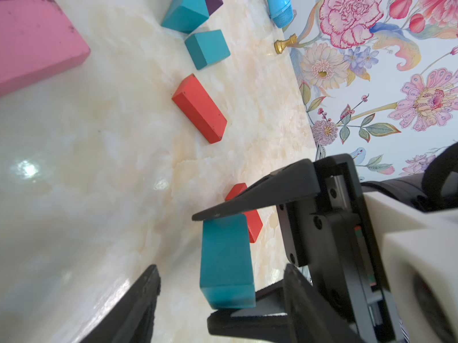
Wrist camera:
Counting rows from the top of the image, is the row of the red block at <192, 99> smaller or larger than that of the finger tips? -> smaller
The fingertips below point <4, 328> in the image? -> no
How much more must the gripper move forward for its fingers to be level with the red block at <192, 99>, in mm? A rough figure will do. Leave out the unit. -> 120
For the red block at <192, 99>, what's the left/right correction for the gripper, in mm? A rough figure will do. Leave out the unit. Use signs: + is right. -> -28
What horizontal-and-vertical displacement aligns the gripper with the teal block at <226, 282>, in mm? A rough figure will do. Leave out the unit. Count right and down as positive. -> (2, 5)
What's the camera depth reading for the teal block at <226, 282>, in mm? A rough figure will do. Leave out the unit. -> 97
